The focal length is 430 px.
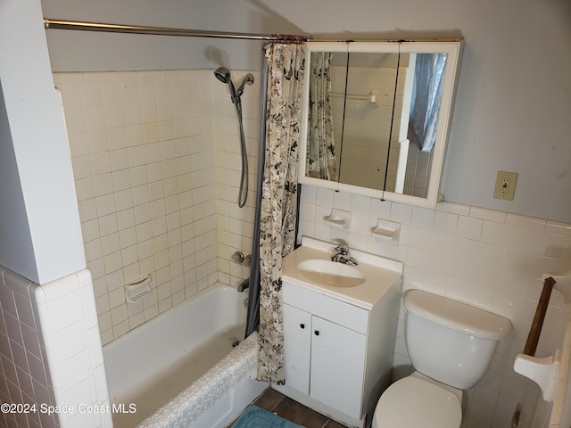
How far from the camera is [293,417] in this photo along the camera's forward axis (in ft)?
7.54

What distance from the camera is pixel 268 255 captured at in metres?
2.11

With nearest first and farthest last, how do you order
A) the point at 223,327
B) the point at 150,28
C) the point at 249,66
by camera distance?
the point at 150,28 → the point at 249,66 → the point at 223,327

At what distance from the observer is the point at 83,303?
1.30m

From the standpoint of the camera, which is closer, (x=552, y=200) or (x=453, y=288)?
(x=552, y=200)

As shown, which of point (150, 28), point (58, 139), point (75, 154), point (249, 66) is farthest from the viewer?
point (249, 66)

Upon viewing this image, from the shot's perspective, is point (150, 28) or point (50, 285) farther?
point (150, 28)

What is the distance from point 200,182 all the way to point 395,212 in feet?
3.91

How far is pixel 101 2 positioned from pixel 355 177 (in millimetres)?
1413

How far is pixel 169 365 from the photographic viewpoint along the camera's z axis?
8.30 ft

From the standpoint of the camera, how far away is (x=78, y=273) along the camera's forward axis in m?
1.29

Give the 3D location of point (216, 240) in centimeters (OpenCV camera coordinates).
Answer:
(-46, 18, 284)

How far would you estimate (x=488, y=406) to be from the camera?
2.08 m

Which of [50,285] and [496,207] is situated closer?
[50,285]

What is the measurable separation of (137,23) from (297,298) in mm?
1553

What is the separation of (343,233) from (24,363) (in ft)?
5.01

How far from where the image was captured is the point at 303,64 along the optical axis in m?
2.03

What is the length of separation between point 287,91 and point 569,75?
3.62ft

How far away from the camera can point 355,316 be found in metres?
1.94

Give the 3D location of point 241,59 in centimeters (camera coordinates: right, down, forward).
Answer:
(-25, -86, 237)

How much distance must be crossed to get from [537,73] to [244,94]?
1.44 metres

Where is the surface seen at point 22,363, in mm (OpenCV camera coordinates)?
(-848, 482, 1376)

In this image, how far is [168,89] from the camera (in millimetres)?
2279
